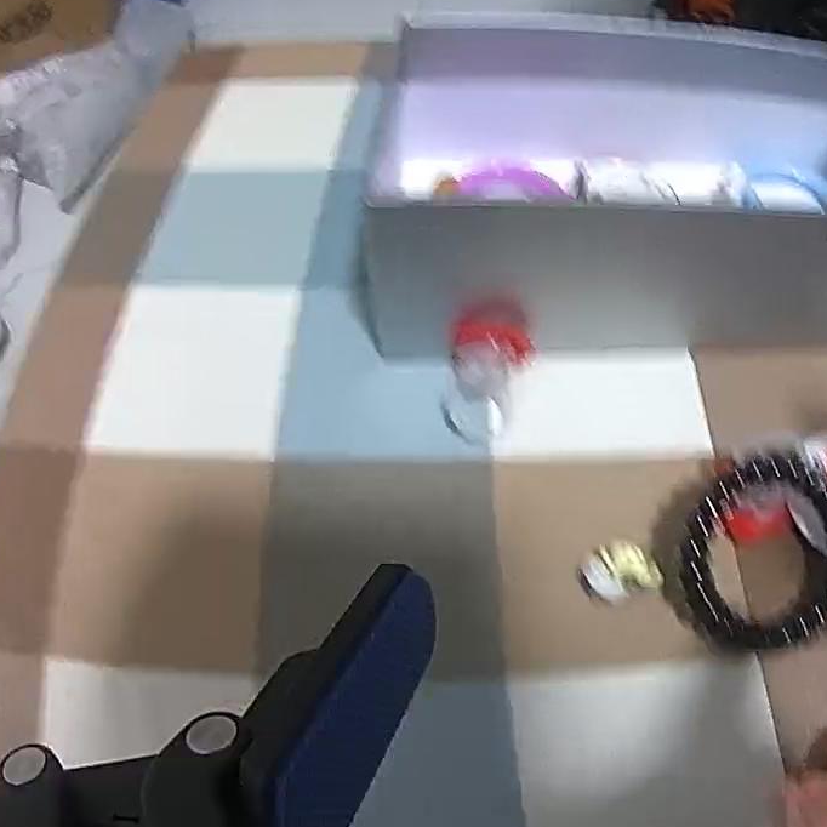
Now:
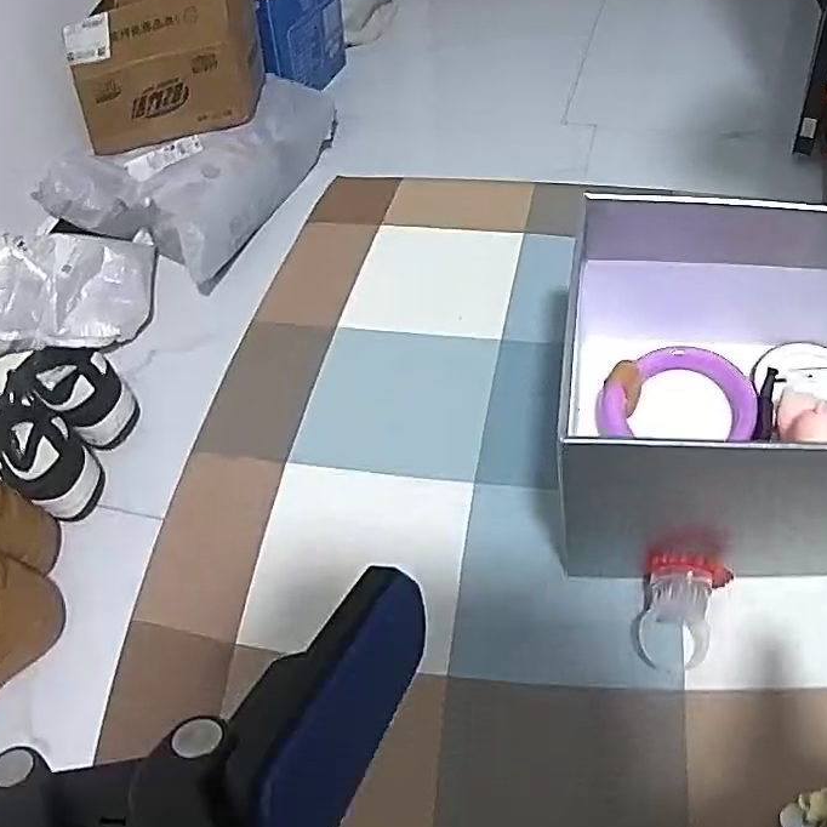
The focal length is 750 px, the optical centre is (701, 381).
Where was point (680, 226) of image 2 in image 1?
[492, 45]
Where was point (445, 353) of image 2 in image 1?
[280, 183]
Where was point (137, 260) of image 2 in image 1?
[2, 186]
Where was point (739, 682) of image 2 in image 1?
[545, 450]
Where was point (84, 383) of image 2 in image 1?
out of view
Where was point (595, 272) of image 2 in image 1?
[417, 95]
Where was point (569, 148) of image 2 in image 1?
hidden
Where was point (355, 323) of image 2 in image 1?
[199, 165]
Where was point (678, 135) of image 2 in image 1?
hidden
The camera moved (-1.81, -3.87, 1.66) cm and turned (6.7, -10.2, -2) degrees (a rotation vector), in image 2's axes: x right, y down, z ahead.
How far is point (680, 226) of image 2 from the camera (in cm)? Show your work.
Match in image 1: (492, 45)
Lens distortion: too large to triangulate
Estimated depth: about 23.3 cm
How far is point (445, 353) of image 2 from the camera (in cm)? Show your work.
Match in image 1: (280, 183)
Lens distortion: too large to triangulate
Estimated depth: about 25.3 cm
